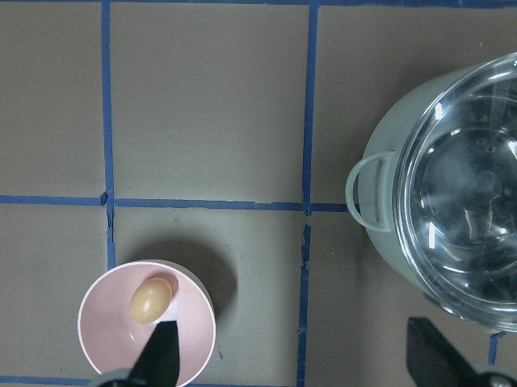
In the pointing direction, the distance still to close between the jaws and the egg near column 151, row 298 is 25.8 cm.
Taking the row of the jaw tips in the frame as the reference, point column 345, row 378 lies below it.
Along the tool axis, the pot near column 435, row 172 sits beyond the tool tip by 25.2 cm.
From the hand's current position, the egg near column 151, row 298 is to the left.
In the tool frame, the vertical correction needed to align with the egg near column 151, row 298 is 9.1 cm down.
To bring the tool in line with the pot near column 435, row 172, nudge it right.
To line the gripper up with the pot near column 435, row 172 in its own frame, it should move 17.3 cm right and 5.3 cm up.
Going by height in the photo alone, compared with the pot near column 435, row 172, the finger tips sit lower.
